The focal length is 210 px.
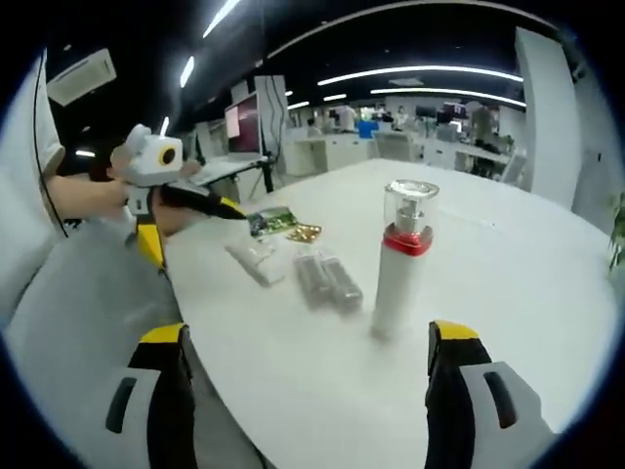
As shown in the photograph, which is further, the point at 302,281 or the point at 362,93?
the point at 362,93

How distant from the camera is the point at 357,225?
17.79 inches

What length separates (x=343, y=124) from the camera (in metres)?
4.71

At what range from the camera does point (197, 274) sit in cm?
36.3

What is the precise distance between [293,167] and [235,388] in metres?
3.79

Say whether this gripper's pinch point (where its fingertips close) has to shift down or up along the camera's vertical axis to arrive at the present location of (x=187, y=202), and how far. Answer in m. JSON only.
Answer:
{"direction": "up", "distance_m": 0.104}

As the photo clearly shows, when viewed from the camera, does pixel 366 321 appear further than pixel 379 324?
Yes

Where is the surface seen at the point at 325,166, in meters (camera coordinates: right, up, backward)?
(0.285, 1.167, -3.366)

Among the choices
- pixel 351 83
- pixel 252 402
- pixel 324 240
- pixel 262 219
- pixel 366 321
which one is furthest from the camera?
pixel 351 83

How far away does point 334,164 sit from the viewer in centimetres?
297.5

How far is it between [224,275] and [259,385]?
0.735 feet

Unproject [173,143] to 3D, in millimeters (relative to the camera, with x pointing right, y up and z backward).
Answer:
(-177, 121, -209)

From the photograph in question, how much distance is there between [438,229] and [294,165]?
3.55 metres

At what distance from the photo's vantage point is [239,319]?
0.846 feet

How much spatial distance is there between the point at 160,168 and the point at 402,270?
298 mm

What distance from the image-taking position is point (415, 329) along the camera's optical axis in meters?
0.21

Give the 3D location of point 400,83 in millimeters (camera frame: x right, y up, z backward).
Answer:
(2415, 3990, -3948)

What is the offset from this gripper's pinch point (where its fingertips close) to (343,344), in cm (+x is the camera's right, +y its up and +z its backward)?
(2.8, -6.9, -8.3)

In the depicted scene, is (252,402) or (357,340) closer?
(252,402)

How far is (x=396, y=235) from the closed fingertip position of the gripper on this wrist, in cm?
8.4

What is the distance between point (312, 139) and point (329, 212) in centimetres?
325.9

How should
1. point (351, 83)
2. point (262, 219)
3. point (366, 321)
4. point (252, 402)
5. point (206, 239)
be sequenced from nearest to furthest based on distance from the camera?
point (252, 402) → point (366, 321) → point (206, 239) → point (262, 219) → point (351, 83)

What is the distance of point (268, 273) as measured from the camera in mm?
309

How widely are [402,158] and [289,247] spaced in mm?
1853

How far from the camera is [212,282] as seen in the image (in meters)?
0.34

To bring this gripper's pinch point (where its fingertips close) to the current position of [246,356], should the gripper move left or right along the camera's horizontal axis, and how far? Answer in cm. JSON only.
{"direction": "left", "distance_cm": 8.5}

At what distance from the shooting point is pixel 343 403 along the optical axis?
0.15 m
